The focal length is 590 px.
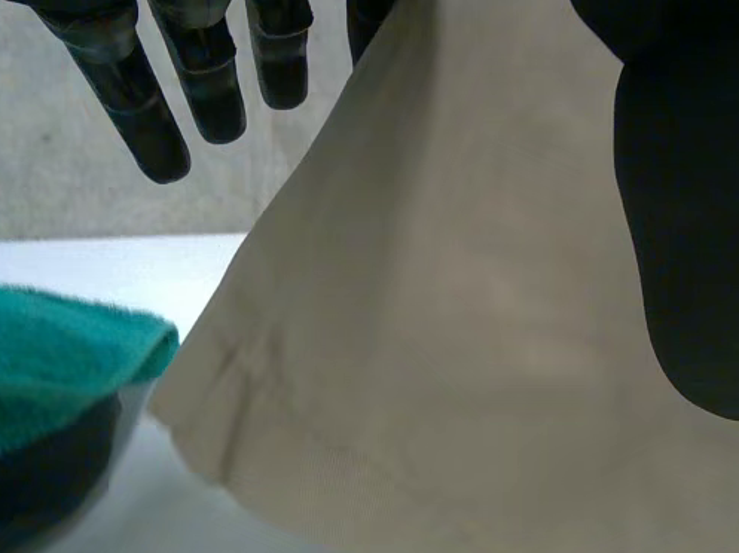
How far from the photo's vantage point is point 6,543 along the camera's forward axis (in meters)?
0.197

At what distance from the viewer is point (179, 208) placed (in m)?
0.646

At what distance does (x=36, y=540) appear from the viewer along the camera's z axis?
8.10 inches

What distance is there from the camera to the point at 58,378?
0.217 meters

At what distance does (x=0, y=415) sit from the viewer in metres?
0.178

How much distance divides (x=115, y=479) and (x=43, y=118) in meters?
0.457

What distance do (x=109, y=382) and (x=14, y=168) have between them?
17.88 inches

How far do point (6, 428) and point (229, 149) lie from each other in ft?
1.645

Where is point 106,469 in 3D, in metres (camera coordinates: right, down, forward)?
(-0.103, 0.076, 0.229)

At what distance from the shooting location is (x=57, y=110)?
57.9 cm

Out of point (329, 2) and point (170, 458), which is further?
point (329, 2)

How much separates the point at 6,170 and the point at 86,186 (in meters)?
0.069

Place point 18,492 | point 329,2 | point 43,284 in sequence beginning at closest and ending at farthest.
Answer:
point 18,492 → point 43,284 → point 329,2

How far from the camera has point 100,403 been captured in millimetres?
217

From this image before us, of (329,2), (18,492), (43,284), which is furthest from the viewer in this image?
(329,2)

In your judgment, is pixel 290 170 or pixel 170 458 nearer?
pixel 170 458

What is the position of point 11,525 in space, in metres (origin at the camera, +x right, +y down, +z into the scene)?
(-0.121, 0.084, 0.196)

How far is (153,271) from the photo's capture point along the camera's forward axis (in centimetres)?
53.7

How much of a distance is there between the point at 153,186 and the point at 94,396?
462 mm

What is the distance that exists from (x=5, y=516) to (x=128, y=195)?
0.479 m

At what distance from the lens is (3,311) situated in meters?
0.240

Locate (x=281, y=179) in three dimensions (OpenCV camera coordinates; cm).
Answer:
(-9.9, -11.0, 67.6)

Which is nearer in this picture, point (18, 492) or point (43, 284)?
point (18, 492)
